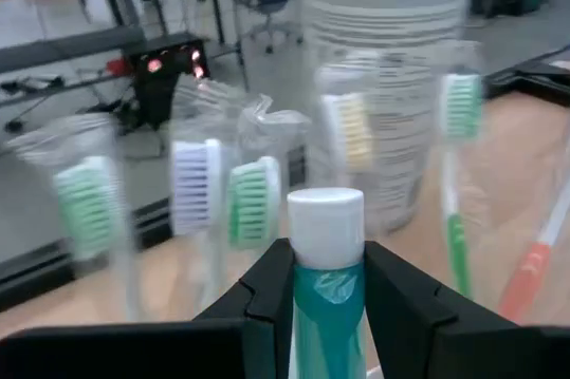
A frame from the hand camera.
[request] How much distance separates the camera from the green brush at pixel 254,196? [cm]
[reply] Around 10.3 centimetres
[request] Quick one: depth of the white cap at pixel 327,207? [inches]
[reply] Around 3.7 inches
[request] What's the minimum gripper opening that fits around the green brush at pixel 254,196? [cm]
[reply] Around 1.5 centimetres
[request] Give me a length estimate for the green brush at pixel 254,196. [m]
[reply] Around 0.027 metres
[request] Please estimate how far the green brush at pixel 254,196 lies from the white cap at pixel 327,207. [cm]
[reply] Around 2.3 centimetres
